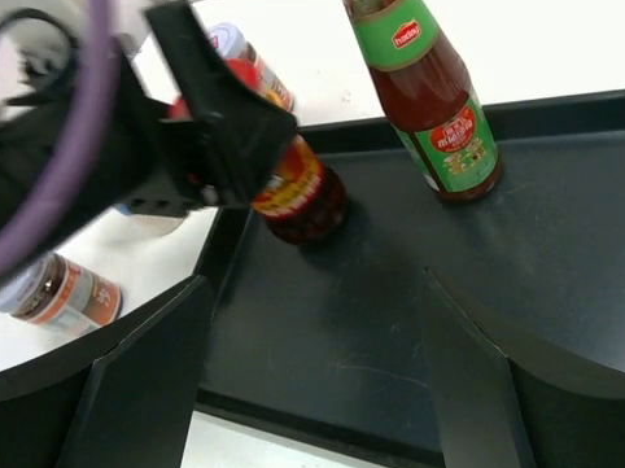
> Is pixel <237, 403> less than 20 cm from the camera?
no
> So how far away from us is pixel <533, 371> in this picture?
Roughly 7.4 cm from the viewpoint.
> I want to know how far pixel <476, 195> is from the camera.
The depth is 33.7 cm.
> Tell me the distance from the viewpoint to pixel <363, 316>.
Depth: 34.6 cm.
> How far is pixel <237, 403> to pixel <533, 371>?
Around 31.7 cm.
